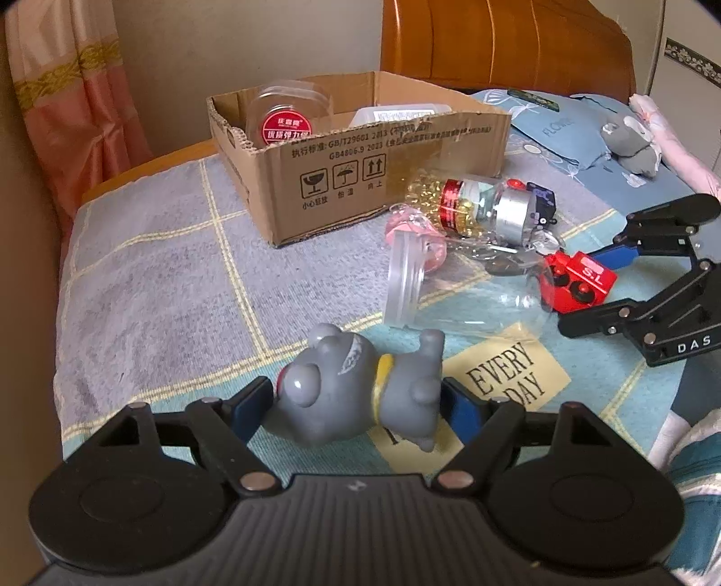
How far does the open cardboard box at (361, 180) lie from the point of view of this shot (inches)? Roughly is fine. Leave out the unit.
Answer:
9
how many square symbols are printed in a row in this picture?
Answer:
three symbols
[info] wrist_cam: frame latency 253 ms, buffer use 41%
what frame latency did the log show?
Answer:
253 ms
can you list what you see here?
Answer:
there's an open cardboard box, some clear jars, grey toys, a red toy, a pink toy, black grippers, a quilted bedspread, a wooden headboard and a pink curtain.
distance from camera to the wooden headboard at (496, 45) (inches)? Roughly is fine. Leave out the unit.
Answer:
31
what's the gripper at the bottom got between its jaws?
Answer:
it's holding a grey toy animal with a yellow band.
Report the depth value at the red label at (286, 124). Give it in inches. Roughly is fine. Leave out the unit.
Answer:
10
